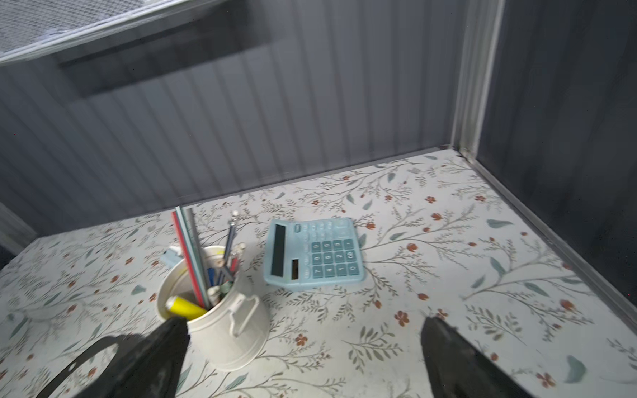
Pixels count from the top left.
Question: Which one is more distant from the lens: the spot at <39, 51> or the white cup at pixel <230, 339>? Reply in plain English.
Answer: Between the spot at <39, 51> and the white cup at pixel <230, 339>, the object deeper in the scene is the spot at <39, 51>.

Question: How far off is the pale blue calculator at pixel <316, 255> from whoever took this picture? Reply in plain English.
Answer: Relative to the camera, the pale blue calculator at pixel <316, 255> sits at a depth of 37.4 cm.

Question: What distance is the spot at <434, 208> from the camera at? Reply in plain English.
Answer: The spot at <434, 208> lies at roughly 42.5 cm from the camera.

Question: What's the z-distance of the spot at <354, 326> from the camera? Reply in plain English.
Answer: The camera sees the spot at <354, 326> at a depth of 31.1 cm.

